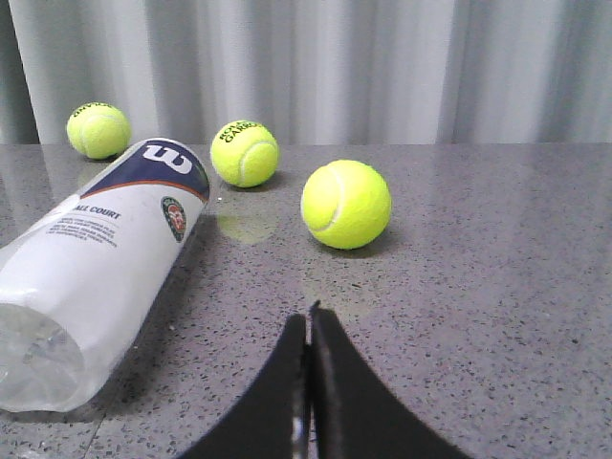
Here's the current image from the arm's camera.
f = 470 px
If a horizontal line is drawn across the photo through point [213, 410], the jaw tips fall above it.
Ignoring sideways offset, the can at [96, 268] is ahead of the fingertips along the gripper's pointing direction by 9.2 cm.
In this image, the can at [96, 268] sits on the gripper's left.
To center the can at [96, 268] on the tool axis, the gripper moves 9.6 cm to the left and 2.4 cm down.
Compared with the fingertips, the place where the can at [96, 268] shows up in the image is higher.
